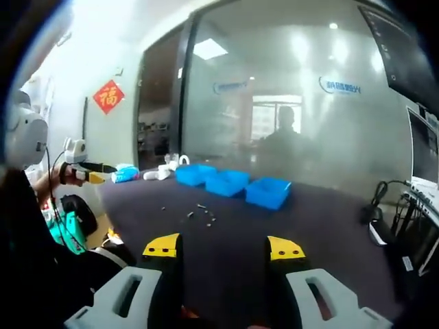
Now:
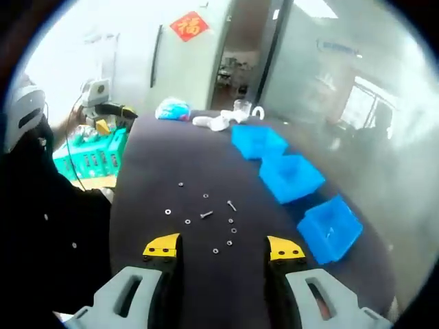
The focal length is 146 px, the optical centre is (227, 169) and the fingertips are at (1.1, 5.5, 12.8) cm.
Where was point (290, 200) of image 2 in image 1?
[234, 192]
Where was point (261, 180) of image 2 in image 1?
[209, 192]
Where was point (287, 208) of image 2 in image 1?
[234, 197]
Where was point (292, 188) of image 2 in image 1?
[234, 184]
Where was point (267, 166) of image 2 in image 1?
[210, 182]
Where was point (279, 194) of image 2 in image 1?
[225, 192]
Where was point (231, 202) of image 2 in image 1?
[200, 204]
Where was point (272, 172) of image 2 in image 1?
[215, 182]
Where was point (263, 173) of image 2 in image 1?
[209, 187]
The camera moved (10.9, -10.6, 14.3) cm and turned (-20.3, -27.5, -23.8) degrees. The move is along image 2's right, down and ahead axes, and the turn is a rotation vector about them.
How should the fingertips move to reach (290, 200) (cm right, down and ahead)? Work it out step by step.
Match in image 1: (234, 192)
Lens distortion: small
With the camera's turn undone = (234, 192) rotated by (20.3, 27.5, 23.8) degrees = (310, 157)
Disparity in y = 157 - 200 = -43 px
Pixels from centre = 157 - 169 = -12 px
Depth = (focal length * move down - pixels from centre * move ahead) / disparity = (146 * (-10.6) - (-12) * 14.3) / (-43) = (-1547.6 - (-171.6)) / (-43) = -1376 / (-43) = 32.0 cm
Right of the camera ~ 15.2 cm
Down from the camera ~ 7.5 cm
From the fingertips = (right, down, depth) - fingertips = (15.2, 7.5, 32.0) - (1.1, 5.5, 12.8) = (14.1, 2.0, 19.2) cm
Between the fingers? no
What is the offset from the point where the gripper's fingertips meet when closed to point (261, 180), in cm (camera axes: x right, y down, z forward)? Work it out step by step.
Match in image 1: (209, 192)
Lens distortion: small
With the camera's turn undone = (209, 192) rotated by (20.3, 27.5, 23.8) degrees = (283, 146)
Disparity in y = 146 - 180 = -34 px
Pixels from centre = 146 - 169 = -23 px
Depth = (focal length * move down - pixels from centre * move ahead) / disparity = (146 * (-10.6) - (-23) * 14.3) / (-34) = (-1547.6 - (-328.9)) / (-34) = -1218.7 / (-34) = 35.8 cm
Right of the camera ~ 8.7 cm
Down from the camera ~ 2.9 cm
From the fingertips = (right, down, depth) - fingertips = (8.7, 2.9, 35.8) - (1.1, 5.5, 12.8) = (7.6, -2.6, 23.0) cm
Between the fingers? no
